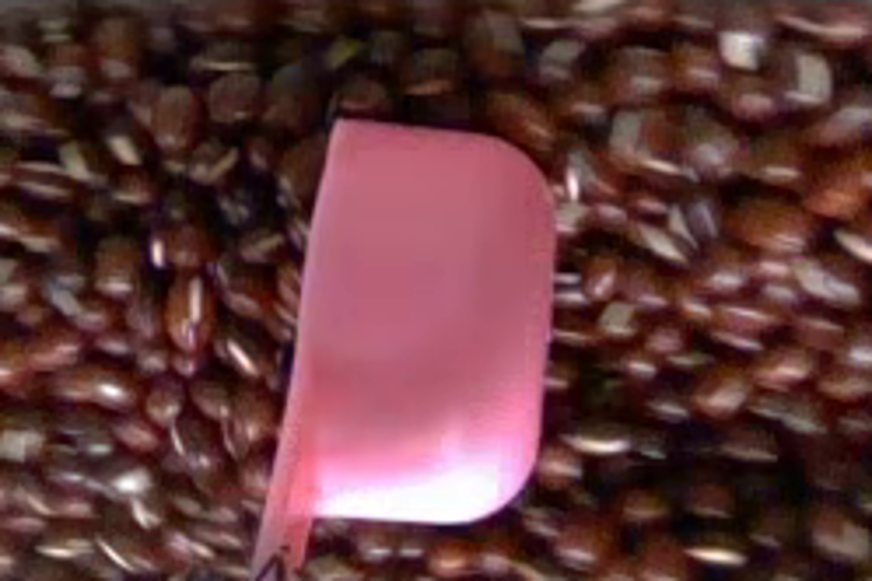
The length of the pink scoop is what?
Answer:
Around 4.1 centimeters.
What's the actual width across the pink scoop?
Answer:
Around 2.6 centimeters.
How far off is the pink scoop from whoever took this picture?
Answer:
Around 11.6 centimeters.
